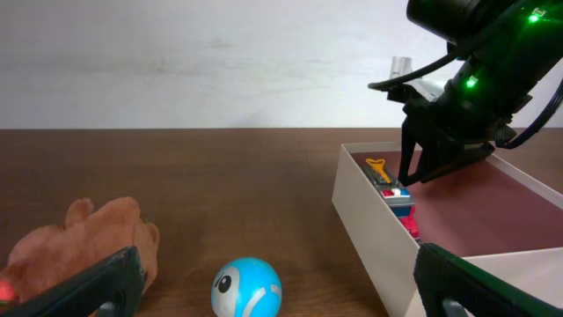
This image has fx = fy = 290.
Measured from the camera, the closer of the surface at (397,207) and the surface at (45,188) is the surface at (397,207).
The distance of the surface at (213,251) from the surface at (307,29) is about 43 cm.
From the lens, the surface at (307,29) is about 54 cm away.
